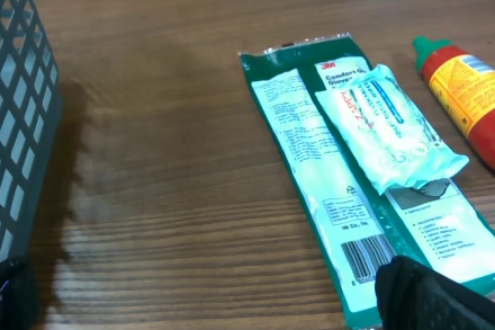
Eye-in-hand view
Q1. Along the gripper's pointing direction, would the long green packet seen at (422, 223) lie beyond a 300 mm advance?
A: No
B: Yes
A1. A

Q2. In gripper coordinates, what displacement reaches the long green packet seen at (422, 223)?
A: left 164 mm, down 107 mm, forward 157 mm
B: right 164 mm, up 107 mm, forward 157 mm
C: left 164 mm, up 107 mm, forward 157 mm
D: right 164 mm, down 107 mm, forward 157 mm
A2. D

